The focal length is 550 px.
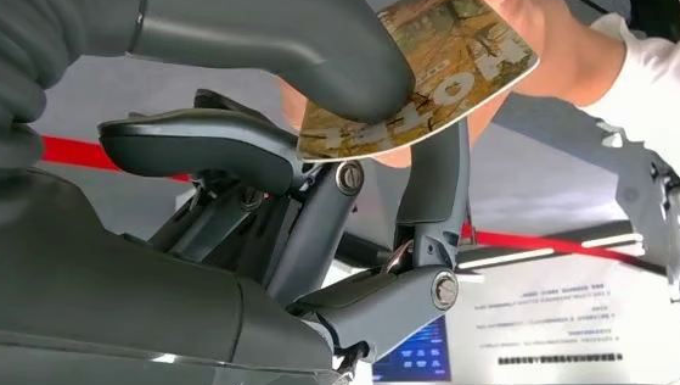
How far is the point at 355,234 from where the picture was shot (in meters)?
1.397

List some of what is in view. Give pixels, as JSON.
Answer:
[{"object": "card", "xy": [426, 76]}]

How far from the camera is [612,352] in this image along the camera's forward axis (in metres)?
7.705

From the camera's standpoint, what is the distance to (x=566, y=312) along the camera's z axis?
8292 mm

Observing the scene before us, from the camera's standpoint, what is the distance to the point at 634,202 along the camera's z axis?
127.02 inches
